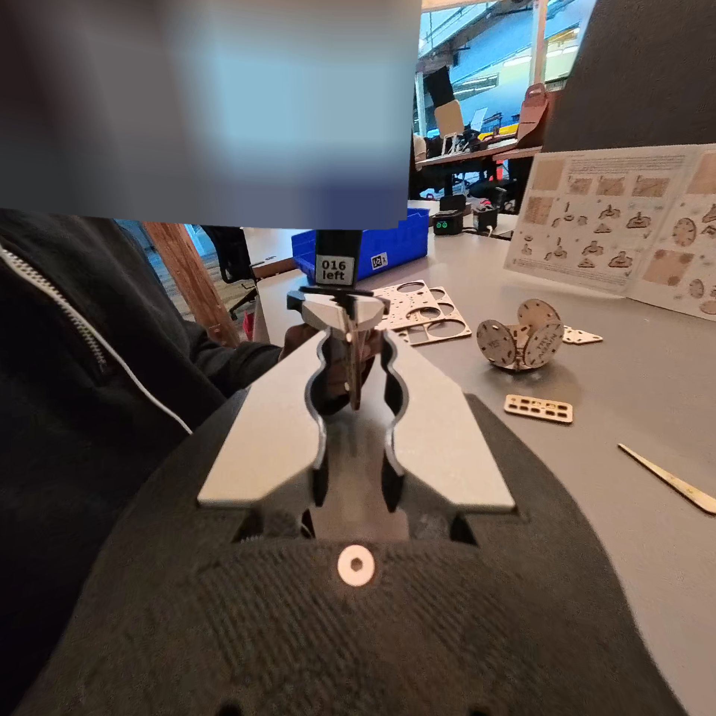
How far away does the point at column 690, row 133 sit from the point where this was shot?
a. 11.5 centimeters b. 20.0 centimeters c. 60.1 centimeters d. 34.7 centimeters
d
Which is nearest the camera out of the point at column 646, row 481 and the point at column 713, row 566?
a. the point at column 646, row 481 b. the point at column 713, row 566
b
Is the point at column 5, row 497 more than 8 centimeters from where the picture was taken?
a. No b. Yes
b
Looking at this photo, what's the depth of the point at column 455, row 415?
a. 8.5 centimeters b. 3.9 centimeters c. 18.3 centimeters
a
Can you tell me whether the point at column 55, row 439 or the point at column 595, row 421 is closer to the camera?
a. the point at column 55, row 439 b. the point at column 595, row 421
a
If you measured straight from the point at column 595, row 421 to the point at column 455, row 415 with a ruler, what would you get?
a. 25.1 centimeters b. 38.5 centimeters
a
